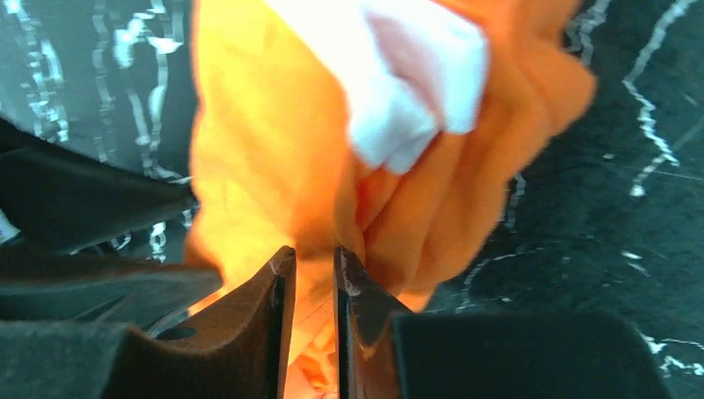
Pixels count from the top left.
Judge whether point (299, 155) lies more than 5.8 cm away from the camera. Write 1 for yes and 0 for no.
1
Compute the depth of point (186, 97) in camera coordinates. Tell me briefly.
The estimated depth of point (186, 97) from the camera is 18.6 cm.
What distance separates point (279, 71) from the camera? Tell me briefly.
Point (279, 71) has a depth from the camera of 12.2 cm.
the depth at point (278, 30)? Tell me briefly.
From the lens, point (278, 30) is about 11.9 cm away.
